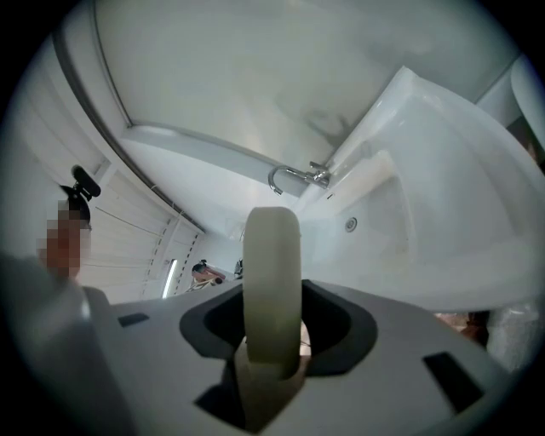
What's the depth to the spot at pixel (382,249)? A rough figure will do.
I'd say 33 cm.
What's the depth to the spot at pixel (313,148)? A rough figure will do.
I'd say 62 cm.
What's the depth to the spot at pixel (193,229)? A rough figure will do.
I'd say 366 cm.
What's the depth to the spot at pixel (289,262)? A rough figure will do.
I'd say 9 cm.
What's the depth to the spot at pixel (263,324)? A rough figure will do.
I'd say 7 cm.
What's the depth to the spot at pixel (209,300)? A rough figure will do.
I'd say 7 cm.
